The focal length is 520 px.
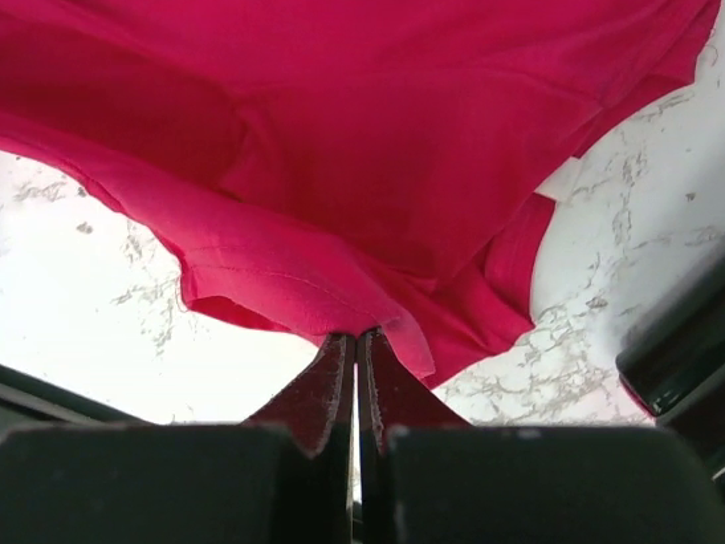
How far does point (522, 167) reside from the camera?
0.277 meters

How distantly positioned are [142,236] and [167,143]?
0.075 m

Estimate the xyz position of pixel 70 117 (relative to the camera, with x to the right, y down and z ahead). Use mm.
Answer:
(-164, -87, 287)

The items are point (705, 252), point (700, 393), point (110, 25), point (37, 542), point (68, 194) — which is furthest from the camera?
point (68, 194)

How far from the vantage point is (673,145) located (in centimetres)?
28.8

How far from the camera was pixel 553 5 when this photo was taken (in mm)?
256

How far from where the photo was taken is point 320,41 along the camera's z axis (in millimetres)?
276

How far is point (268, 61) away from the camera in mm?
283

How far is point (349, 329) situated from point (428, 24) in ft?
0.638

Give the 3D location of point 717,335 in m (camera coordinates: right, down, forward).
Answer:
(0.190, 0.034, 0.275)

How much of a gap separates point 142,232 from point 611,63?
0.294m

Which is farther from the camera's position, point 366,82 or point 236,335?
point 236,335

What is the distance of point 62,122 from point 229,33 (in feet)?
0.350

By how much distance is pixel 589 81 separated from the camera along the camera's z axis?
254 mm

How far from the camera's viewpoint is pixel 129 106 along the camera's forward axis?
291 millimetres

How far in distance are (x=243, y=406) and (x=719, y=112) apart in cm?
35.9

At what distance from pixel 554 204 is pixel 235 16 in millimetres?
204

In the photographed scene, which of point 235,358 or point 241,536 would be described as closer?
point 241,536

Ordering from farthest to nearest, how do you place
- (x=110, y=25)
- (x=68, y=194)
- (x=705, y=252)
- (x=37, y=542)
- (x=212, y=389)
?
(x=212, y=389), (x=68, y=194), (x=705, y=252), (x=110, y=25), (x=37, y=542)

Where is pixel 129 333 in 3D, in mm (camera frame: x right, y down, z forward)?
(-169, 44, 375)

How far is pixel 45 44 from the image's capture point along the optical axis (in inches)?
11.02

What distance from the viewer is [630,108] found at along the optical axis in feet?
0.896

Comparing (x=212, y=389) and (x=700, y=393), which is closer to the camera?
(x=700, y=393)
